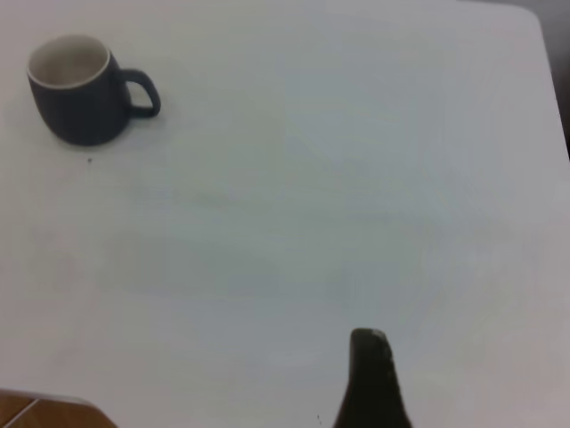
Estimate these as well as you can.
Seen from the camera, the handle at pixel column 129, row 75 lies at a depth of 55 centimeters.
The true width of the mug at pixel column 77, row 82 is 9 centimeters.
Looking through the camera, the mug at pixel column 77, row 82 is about 56 centimeters away.
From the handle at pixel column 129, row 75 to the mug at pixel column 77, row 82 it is 6 centimeters.
